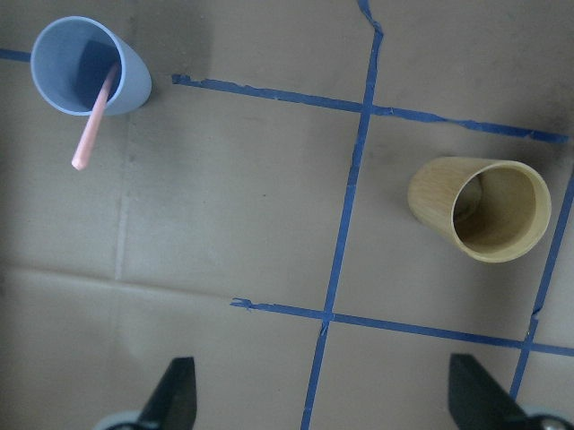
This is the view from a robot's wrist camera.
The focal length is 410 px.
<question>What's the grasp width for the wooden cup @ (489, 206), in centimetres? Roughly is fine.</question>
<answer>~8 cm</answer>
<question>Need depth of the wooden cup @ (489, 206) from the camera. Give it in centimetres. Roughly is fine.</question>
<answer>~42 cm</answer>
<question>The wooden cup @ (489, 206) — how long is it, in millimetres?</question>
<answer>~136 mm</answer>
